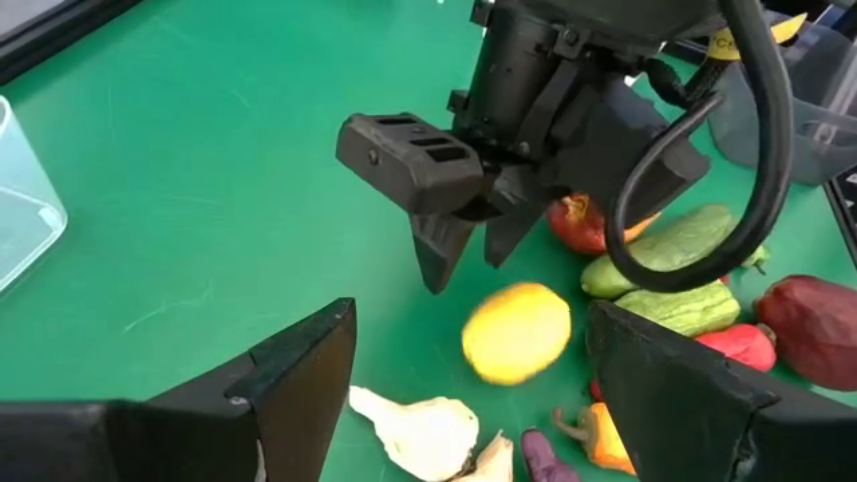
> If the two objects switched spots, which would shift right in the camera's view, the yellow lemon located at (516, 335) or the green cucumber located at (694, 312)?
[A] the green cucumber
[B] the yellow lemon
B
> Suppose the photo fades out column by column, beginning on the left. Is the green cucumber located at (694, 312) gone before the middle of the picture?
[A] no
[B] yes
A
